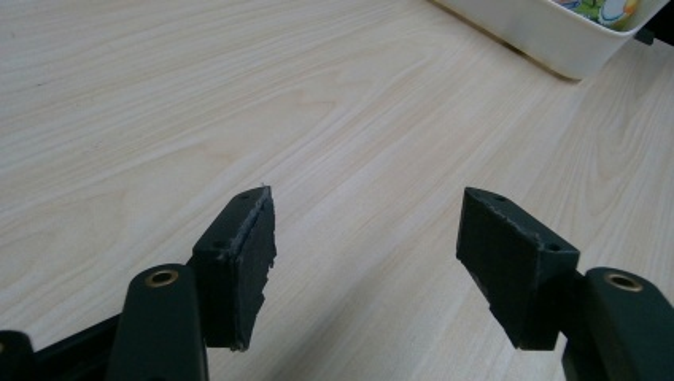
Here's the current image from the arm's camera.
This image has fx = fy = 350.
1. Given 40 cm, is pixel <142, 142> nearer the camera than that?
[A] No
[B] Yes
[B] Yes
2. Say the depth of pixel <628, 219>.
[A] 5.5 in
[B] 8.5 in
[B] 8.5 in
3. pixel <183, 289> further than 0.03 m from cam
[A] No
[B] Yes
[B] Yes
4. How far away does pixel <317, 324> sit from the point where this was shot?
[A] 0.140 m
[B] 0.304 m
[A] 0.140 m
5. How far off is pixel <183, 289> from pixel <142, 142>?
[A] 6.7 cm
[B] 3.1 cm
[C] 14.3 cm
[C] 14.3 cm
